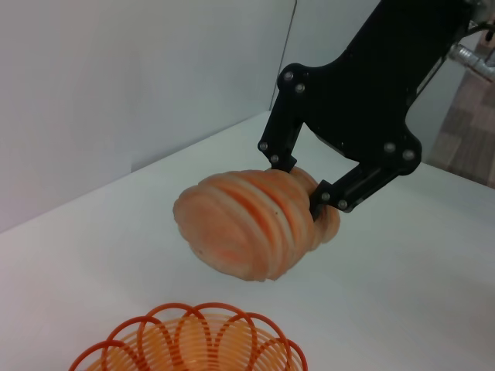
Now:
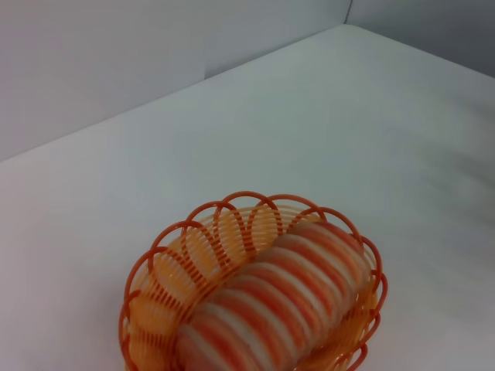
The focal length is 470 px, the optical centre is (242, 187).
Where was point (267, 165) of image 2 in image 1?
[200, 261]
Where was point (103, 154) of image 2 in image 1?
[27, 262]
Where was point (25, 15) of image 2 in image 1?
out of view
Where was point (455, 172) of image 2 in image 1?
[380, 257]
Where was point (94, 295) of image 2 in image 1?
out of view
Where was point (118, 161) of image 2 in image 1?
[44, 269]
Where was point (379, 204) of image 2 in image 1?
[310, 295]
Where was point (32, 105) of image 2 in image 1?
out of view
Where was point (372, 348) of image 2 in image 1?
out of view
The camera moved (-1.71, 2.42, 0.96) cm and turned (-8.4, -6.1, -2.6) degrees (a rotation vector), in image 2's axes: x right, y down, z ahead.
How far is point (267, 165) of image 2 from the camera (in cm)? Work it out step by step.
Match in image 1: (200, 261)
Lens distortion: small
Corrected for the turn = (200, 261) rotated by (8.4, 6.1, 2.6) degrees = (249, 190)
Shift in y = 190 − 165 = 25 px
Pixels from centre = 190 − 187 = 3 px
Depth = (focal length × move down − pixels from centre × move ahead) ÷ shift = (470 × 2.42 − 3 × 0.96) ÷ 25 = (1137.4 − 2.88) ÷ 25 = 1134.52 ÷ 25 = 45.4 cm
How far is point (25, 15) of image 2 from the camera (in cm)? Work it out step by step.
Match in image 1: out of view, so can't triangulate
Depth ≈ 34.6 cm
